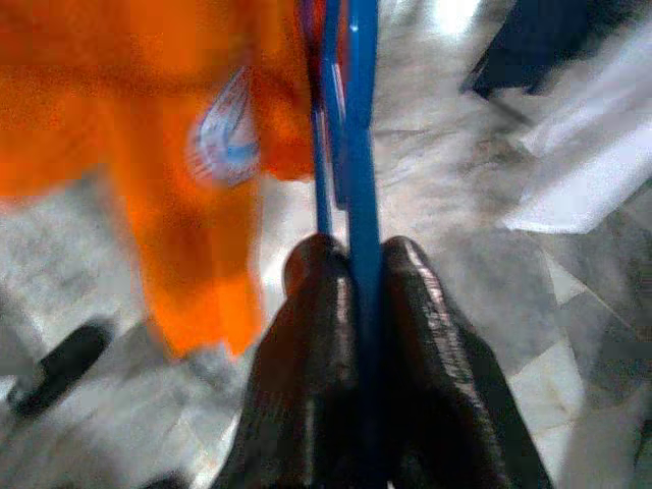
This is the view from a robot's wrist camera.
distance camera the spot at x=506, y=184
Answer in inches. A rough figure will do. Tell me briefly.
It's about 41 inches away.
In this picture, how far from the camera is the spot at x=34, y=414? Answer in inches. A rough figure will do. Tell me briefly.
It's 26 inches away.
What is the true 3D distance from the spot at x=67, y=458 to the spot at x=495, y=156? Answer in inches. A rough figure will do. Tell me briefly.
They're about 43 inches apart.
What distance is the spot at x=67, y=458 from the camera at? Answer in inches. A rough figure will do. Tell me briefly.
Approximately 25 inches.
How far is the spot at x=87, y=271 from me, looking through this camera? Answer in inches. A rough figure will do. Tell me briefly.
It's about 30 inches away.
Please determine how far apart the spot at x=506, y=184 and the spot at x=34, y=414 are. Answer in inches. A rough figure will do. Tell me briefly.
It's about 42 inches.
Tell me how far into the scene the spot at x=495, y=156 sits, measured from the camera. Answer in inches. A rough figure will do. Tell me briefly.
About 42 inches.
Estimate how far from the lens the spot at x=221, y=419 is. Answer in inches. A rough figure will do. Tell me briefly.
It's roughly 28 inches from the lens.
